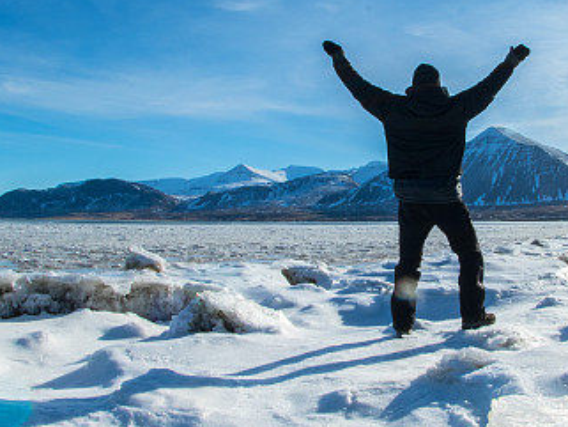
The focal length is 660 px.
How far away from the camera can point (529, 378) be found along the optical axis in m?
2.27

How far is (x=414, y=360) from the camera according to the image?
303cm

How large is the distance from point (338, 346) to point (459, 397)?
1334 millimetres

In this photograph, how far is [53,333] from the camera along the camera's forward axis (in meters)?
3.74

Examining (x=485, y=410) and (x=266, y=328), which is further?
(x=266, y=328)

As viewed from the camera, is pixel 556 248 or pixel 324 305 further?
pixel 556 248

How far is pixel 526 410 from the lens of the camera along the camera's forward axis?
166cm

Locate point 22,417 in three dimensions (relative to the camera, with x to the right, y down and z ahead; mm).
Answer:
(-782, 628, 2163)

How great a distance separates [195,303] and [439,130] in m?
1.81

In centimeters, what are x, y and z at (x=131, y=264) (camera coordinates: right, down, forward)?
(-162, 58, 762)

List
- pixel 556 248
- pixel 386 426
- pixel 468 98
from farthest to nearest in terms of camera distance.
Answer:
1. pixel 556 248
2. pixel 468 98
3. pixel 386 426

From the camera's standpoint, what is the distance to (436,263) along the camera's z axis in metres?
7.54

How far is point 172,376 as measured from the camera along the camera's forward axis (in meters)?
2.75

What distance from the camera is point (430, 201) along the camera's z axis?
13.3 ft

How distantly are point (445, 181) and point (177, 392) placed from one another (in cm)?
228

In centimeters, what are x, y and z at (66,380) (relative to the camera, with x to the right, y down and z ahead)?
(-87, 69, 287)

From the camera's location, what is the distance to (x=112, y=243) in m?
16.5

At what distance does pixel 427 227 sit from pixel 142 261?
4.17 meters

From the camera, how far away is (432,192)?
4.05 metres

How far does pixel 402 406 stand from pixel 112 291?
278 cm

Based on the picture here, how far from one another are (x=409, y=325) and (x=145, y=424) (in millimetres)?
2089

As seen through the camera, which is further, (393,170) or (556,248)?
(556,248)

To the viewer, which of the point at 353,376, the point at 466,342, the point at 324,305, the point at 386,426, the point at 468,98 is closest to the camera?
the point at 386,426
